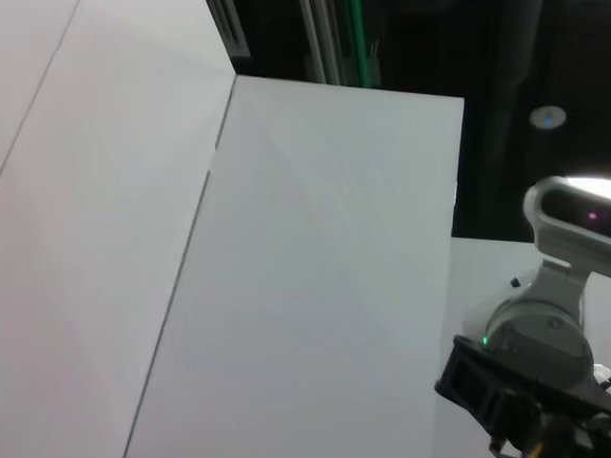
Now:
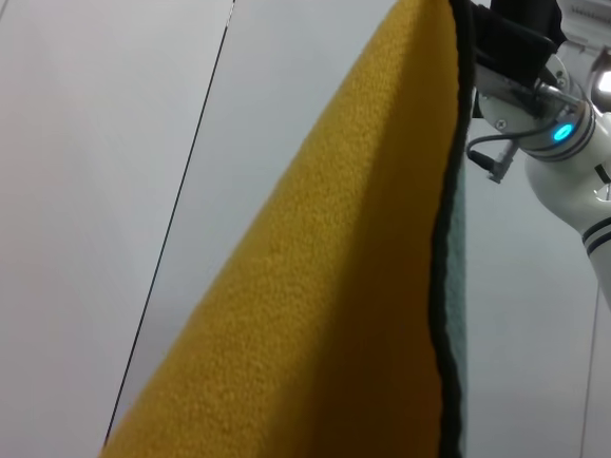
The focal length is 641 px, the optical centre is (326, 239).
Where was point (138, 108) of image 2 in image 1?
[122, 262]
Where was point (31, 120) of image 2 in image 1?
[15, 293]
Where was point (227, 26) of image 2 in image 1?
[209, 171]
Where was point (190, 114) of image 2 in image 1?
[172, 259]
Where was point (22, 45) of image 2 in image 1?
[10, 221]
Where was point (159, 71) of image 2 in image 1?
[143, 223]
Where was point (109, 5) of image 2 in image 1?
[96, 170]
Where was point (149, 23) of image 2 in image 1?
[134, 181]
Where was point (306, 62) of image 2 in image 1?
[286, 204]
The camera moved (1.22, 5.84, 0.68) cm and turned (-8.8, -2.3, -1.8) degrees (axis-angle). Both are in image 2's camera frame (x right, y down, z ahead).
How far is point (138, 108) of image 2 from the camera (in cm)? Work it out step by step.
In image 1: (122, 262)
Lens distortion: small
Without the rotation = (122, 262) rotated by (8.8, 2.3, 1.8) degrees = (150, 157)
Disparity in y = 157 - 108 = 49 px
Pixels from centre = 157 - 239 = -82 px
Depth = (focal length × move down - pixels from centre × move ahead) / disparity = (641 × 5.84 - (-82) × 0.68) / 49 = (3743.44 - (-55.76)) / 49 = 3799.2 / 49 = 77.5 cm
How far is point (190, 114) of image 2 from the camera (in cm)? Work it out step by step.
In image 1: (172, 259)
Lens distortion: small
Without the rotation = (172, 259) rotated by (8.8, 2.3, 1.8) degrees = (199, 156)
Disparity in y = 156 - 114 = 42 px
Pixels from centre = 156 - 239 = -83 px
Depth = (focal length × move down - pixels from centre × move ahead) / disparity = (641 × 5.84 - (-83) × 0.68) / 42 = (3743.44 - (-56.44)) / 42 = 3799.88 / 42 = 90.5 cm
